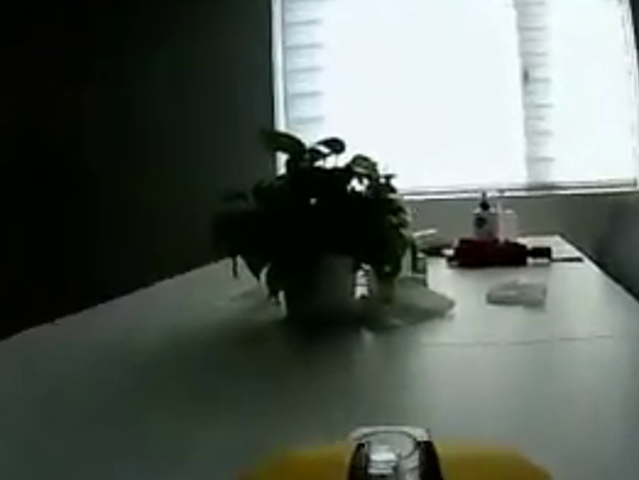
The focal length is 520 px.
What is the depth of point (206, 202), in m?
2.520
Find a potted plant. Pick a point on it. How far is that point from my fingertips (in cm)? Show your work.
Where the fingertips would meet: pixel (363, 404), depth ≈ 12.4 cm
Potted plant: pixel (324, 219), depth ≈ 90.6 cm
Ahead = object depth − fingertip depth = 90.6 − 12.4 = 78.2 cm
Right of the fingertips ≈ -8.4 cm
Down from the fingertips ≈ -2.6 cm
Distance = √(ahead² + right² + down²) = √(78.2² + (-8.4)² + (-2.6)²) = 78.7 cm
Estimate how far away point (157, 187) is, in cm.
257.1
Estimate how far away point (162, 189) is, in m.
2.565
